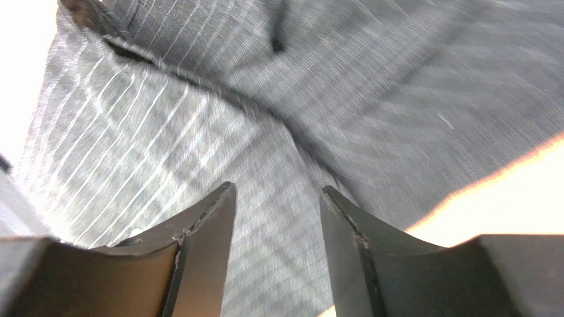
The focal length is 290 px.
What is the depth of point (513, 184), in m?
0.165
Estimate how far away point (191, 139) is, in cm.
18.1
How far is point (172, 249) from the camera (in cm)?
6.8
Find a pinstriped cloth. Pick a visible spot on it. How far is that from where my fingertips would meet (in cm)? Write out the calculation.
Where the fingertips would meet: pixel (277, 190), depth: about 14.9 cm
Pinstriped cloth: pixel (379, 98), depth: about 17.2 cm
Forward = object depth - fingertip depth = 17.2 - 14.9 = 2.3 cm
Right of the fingertips: about 6.2 cm
Down from the fingertips: about -5.3 cm
Straight-line distance = sqrt(forward^2 + right^2 + down^2) = sqrt(2.3^2 + 6.2^2 + (-5.3)^2) = 8.5 cm
